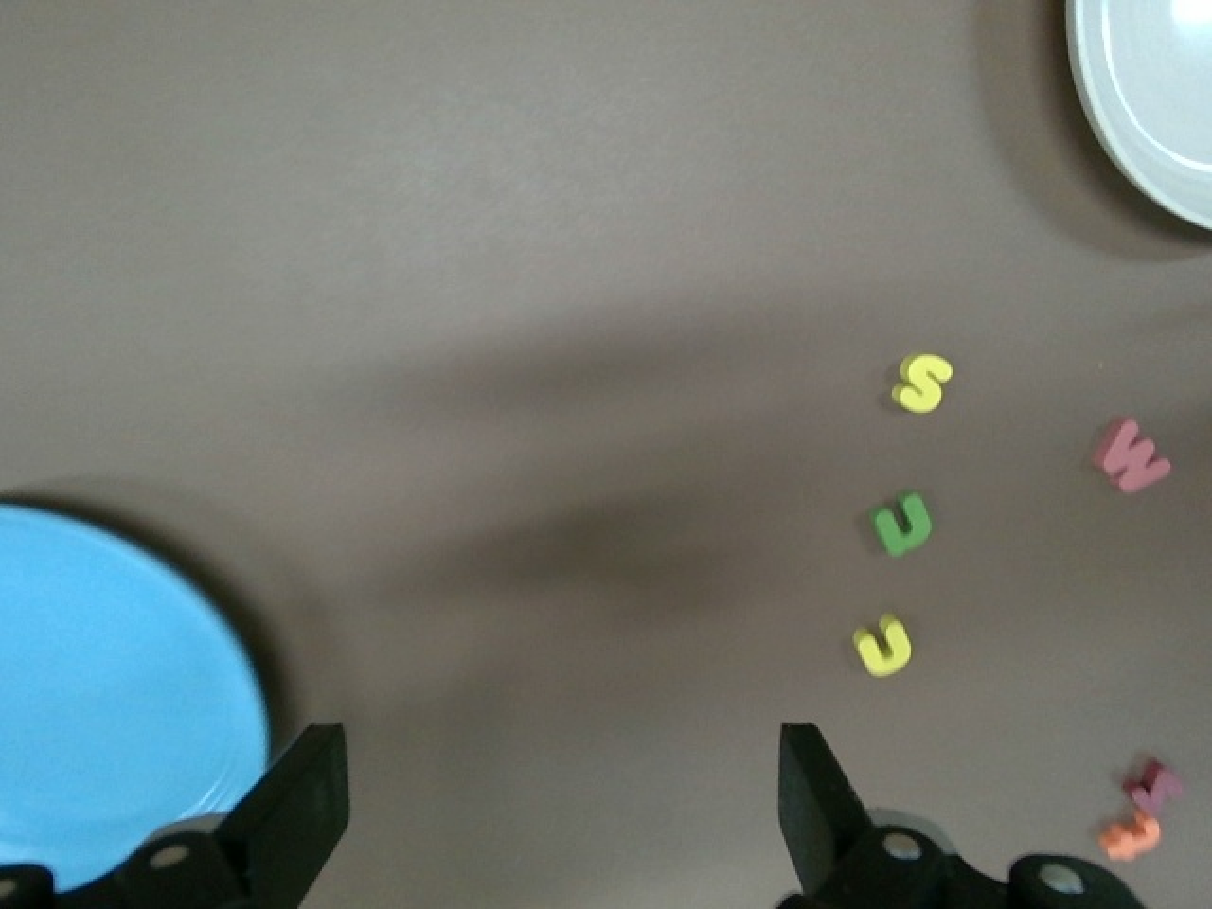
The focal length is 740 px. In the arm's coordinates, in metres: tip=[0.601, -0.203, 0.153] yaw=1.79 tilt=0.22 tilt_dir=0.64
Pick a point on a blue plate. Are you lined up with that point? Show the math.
Blue plate: at (133, 718)
Where the gripper would land: (552, 502)
Offset right in the picture ≈ -0.186 m
Offset up in the picture ≈ -0.088 m
Picture right, in the arm's axes = (cos(yaw), sin(yaw)) = (cos(1.79), sin(1.79)) = (-0.217, 0.976)
Picture up, in the arm's axes = (-sin(yaw), cos(yaw)) = (-0.976, -0.217)
Move = offset right · picture right + offset up · picture up = -0.186 · (-0.217, 0.976) + (-0.088) · (-0.976, -0.217) = (0.126, -0.162) m
New position = tip + move = (0.601, -0.203) + (0.126, -0.162) = (0.727, -0.365) m
Length of the move = √(0.126² + (-0.162)²) = 0.205 m
Lined up (within 0.02 m)? 0.205 ≥ 0.02, so no
